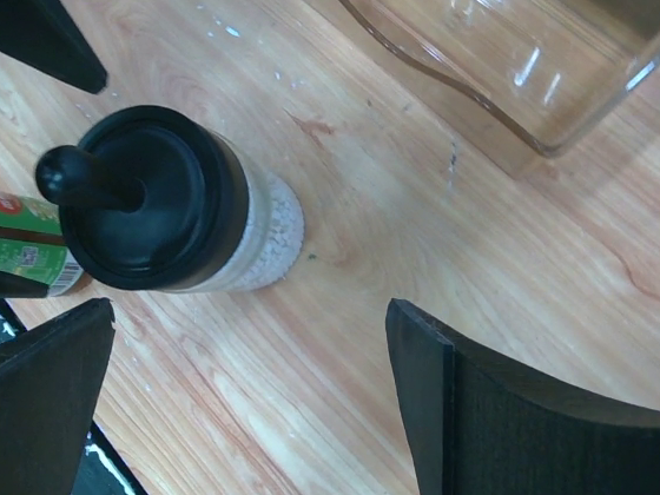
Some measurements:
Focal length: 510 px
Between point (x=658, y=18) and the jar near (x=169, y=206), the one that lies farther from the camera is point (x=658, y=18).
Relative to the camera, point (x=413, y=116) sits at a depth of 25cm.
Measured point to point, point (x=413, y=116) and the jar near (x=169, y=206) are 14cm apart.
